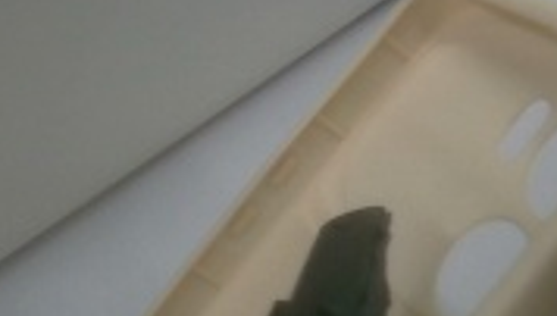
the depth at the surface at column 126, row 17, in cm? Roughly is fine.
27 cm.
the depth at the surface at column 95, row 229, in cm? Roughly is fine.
29 cm.
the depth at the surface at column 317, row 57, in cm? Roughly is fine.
31 cm.
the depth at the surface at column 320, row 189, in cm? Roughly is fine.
18 cm.
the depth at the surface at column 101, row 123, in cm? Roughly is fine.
28 cm.
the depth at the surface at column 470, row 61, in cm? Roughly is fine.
16 cm.
